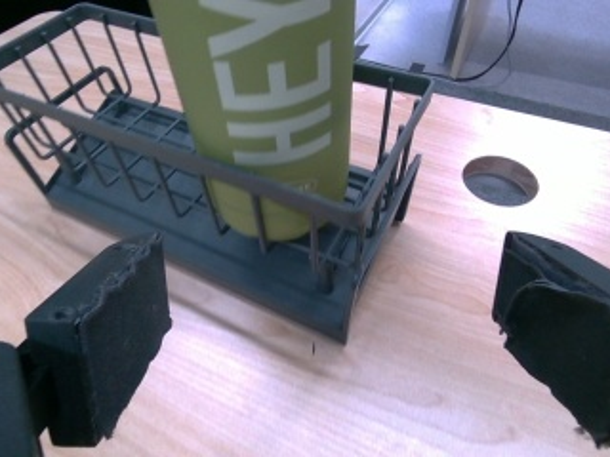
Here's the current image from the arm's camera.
Q1. Please tell me the depth of the bottle at [265, 105] as seen from the camera. I need it in cm. Just the number.
A1. 14.2

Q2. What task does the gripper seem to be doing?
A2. It seems to be placing a green bottle into a wire basket or getting ready to take it out.

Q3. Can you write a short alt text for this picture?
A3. Green bottle in a dark wire rack on a wooden table

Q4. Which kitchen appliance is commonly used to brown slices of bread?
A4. A toaster

Q5. Give the depth of the point at [243, 387] relative to the camera. I need it in cm. Just the number.
A5. 20.8

Q6. Of the point at [563, 58] and the point at [147, 181], is the latter farther from the camera? Reply YES or NO.
A6. NO

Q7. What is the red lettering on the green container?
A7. The lettering is white; it reads "HEY".

